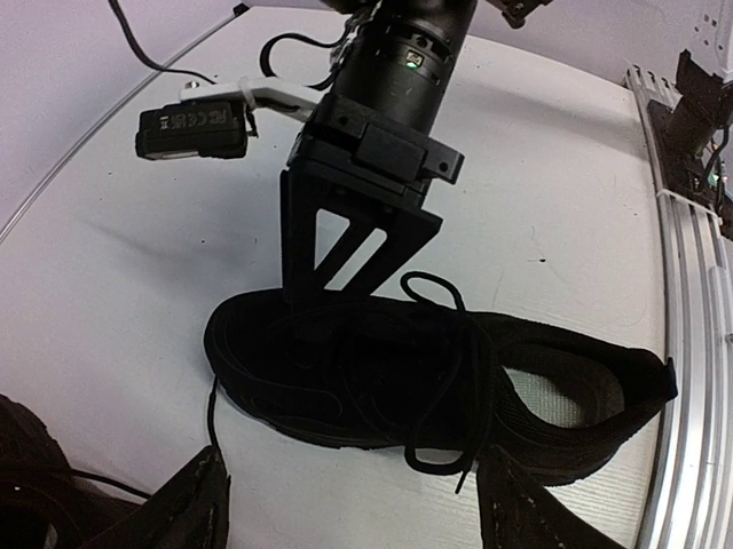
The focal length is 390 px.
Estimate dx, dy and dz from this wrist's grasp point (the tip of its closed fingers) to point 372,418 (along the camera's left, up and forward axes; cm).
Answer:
(-0.8, -2.4, 9.4)

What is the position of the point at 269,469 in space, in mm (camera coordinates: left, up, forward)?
(58, -135, 233)

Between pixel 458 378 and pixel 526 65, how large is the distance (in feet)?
1.707

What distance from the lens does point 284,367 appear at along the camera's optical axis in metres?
0.204

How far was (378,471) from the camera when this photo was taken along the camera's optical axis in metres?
0.231

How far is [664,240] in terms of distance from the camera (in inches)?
12.52

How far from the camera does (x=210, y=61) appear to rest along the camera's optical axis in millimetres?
516

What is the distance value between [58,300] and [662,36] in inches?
34.44

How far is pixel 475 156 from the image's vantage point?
38.2 centimetres

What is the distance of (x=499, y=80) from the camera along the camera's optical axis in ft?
1.522

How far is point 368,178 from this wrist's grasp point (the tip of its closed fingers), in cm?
10.4

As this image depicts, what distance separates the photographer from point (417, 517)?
214 millimetres

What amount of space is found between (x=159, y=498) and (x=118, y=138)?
50.0 centimetres

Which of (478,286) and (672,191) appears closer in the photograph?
(478,286)

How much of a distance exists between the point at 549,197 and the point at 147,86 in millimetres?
567

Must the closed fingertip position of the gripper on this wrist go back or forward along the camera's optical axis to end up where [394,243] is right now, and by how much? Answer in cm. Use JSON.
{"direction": "forward", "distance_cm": 7.4}

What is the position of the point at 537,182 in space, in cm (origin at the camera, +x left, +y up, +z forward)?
(-18.4, 8.7, 36.2)

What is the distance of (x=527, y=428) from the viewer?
0.159m

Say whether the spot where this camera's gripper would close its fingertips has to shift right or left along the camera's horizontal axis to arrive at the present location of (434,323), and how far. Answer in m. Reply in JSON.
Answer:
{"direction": "right", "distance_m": 0.039}

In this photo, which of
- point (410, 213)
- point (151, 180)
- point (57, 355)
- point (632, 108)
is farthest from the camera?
point (632, 108)

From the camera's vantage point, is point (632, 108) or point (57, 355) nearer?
point (57, 355)

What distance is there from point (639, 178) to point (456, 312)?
0.349 m

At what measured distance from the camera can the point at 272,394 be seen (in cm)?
20.7

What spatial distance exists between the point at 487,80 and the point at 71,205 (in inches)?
21.52

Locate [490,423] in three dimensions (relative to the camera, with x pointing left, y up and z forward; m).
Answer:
(-0.062, -0.072, 0.164)

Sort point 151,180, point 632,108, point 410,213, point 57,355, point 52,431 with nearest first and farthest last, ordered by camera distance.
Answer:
point 410,213 → point 52,431 → point 57,355 → point 151,180 → point 632,108
